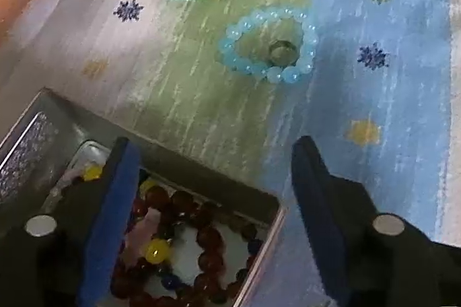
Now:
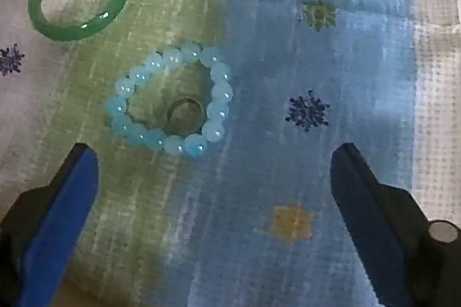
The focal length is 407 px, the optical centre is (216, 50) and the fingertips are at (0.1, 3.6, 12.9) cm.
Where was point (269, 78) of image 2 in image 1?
[344, 32]
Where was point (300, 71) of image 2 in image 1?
[367, 30]
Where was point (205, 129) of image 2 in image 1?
[298, 63]
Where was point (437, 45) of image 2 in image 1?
out of view
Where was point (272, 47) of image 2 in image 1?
[346, 12]
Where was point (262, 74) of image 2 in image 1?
[339, 30]
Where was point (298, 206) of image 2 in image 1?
[369, 122]
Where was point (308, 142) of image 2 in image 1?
[374, 77]
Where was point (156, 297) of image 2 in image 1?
[258, 186]
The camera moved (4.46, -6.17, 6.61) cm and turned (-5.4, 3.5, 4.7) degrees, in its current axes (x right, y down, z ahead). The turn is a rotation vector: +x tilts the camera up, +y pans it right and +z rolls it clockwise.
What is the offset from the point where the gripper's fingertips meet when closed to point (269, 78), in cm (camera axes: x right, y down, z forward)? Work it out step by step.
Match in image 1: (344, 32)
Lens distortion: small
Corrected for the turn = (344, 32) rotated by (5.4, -3.5, -4.7) degrees = (315, -15)
Disparity in y = -15 - 78 = -93 px
Pixels from centre = -15 - 50 = -65 px
Depth = (focal length × move down - pixels from centre × move ahead) / disparity = (407 × (-6.17) - (-65) × 6.61) / (-93) = (-2511.19 - (-429.65)) / (-93) = -2081.54 / (-93) = 22.4 cm
Right of the camera = (x - centre x) × depth / focal length = (269 - 216) × 22.4 / 407 = 2.9 cm
Down from the camera = (y - centre y) × depth / focal length = (78 - 50) × 22.4 / 407 = 1.5 cm
Offset = (right, down, depth) - fingertips = (2.9, 1.5, 22.4) - (0.1, 3.6, 12.9) = (2.8, -2.1, 9.5) cm
Between the fingers? no
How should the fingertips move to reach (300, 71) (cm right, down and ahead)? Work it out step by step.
Match in image 1: (367, 30)
Lens distortion: small
Corrected for the turn = (367, 30) rotated by (5.4, -3.5, -4.7) degrees = (337, -19)
Disparity in y = -19 - 71 = -90 px
Pixels from centre = -19 - 50 = -69 px
Depth = (focal length × move down - pixels from centre × move ahead) / disparity = (407 × (-6.17) - (-69) × 6.61) / (-90) = (-2511.19 - (-456.09)) / (-90) = -2055.1 / (-90) = 22.8 cm
Right of the camera = (x - centre x) × depth / focal length = (300 - 216) × 22.8 / 407 = 4.7 cm
Down from the camera = (y - centre y) × depth / focal length = (71 - 50) × 22.8 / 407 = 1.2 cm
Offset = (right, down, depth) - fingertips = (4.7, 1.2, 22.8) - (0.1, 3.6, 12.9) = (4.6, -2.4, 9.9) cm
Between the fingers? no
